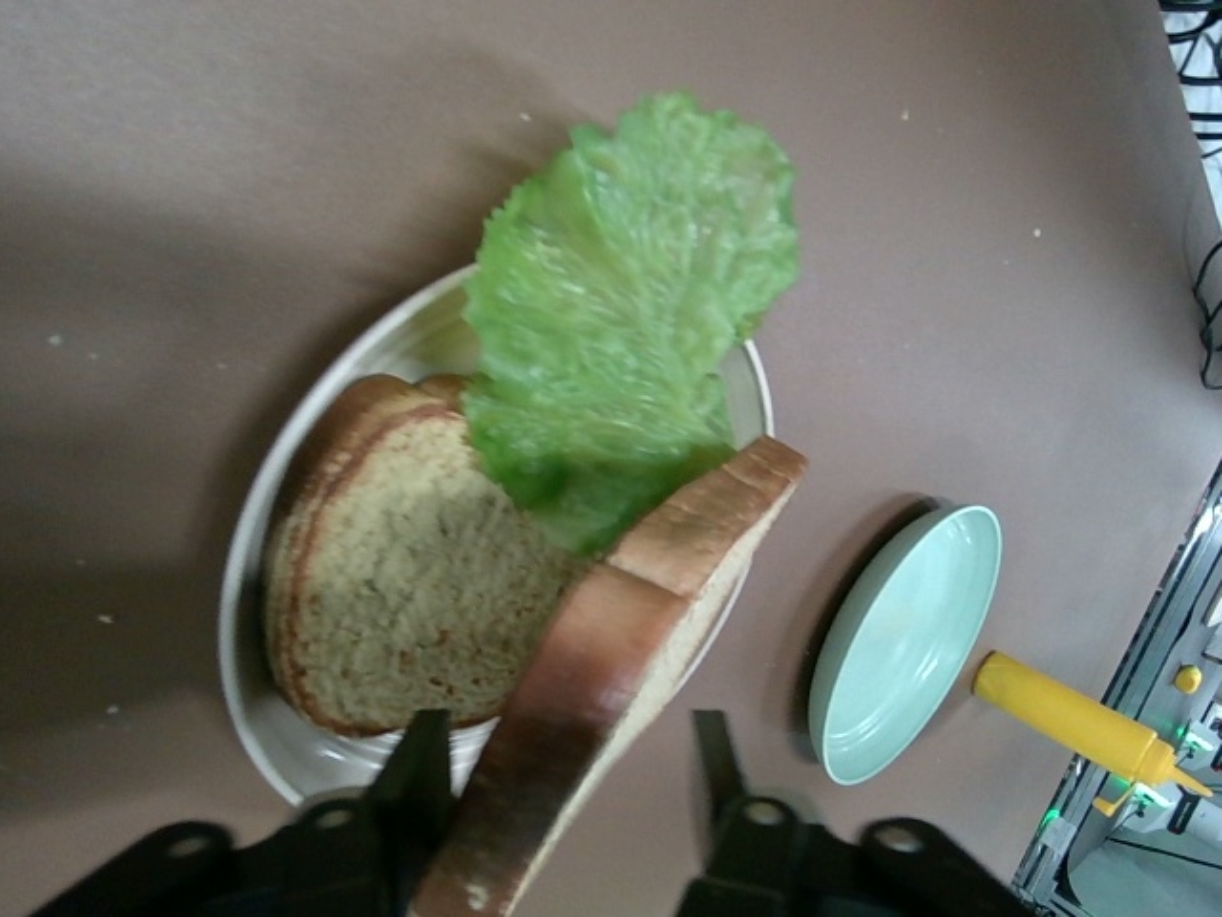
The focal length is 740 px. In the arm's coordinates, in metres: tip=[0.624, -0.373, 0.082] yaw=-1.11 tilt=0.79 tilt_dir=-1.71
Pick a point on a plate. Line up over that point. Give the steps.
Plate: pixel (909, 619)
Going straight down, the gripper lands at: (433, 606)
Gap right in the image ≈ 0.340 m
Gap up in the image ≈ -0.209 m
Image right, in the arm's axes = (cos(yaw), sin(yaw)) = (cos(-1.11), sin(-1.11)) = (0.445, -0.896)
Image up, in the arm's axes = (-sin(yaw), cos(yaw)) = (0.896, 0.445)
Move = gap right · image right + gap up · image up = 0.340 · (0.445, -0.896) + (-0.209) · (0.896, 0.445) = (-0.036, -0.398) m
Goal = tip + move = (0.624, -0.373) + (-0.036, -0.398) = (0.588, -0.771) m
Distance to move = √((-0.036)² + (-0.398)²) = 0.400 m
Lined up before the move (within 0.02 m)? 0.400 ≥ 0.02, so no
